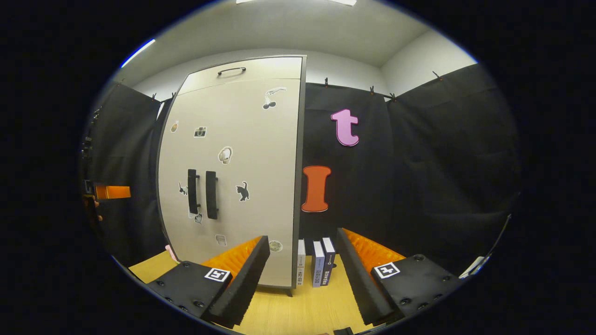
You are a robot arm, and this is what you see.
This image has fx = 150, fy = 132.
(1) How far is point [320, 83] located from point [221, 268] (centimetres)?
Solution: 149.0
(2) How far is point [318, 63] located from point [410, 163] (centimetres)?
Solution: 162.5
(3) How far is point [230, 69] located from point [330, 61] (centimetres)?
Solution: 161.3
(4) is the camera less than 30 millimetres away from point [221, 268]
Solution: no
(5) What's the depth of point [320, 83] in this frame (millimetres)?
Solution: 1143
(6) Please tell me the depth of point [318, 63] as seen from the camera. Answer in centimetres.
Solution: 136.2
